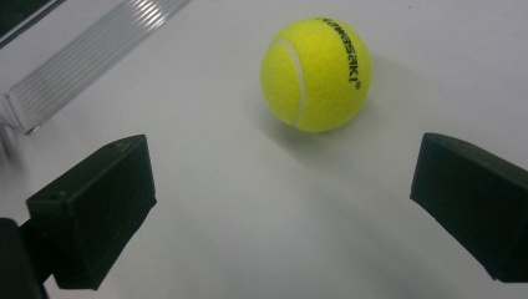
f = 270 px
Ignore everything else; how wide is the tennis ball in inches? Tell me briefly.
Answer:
Something like 2.4 inches.
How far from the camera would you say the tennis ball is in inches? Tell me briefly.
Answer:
Approximately 5.4 inches.
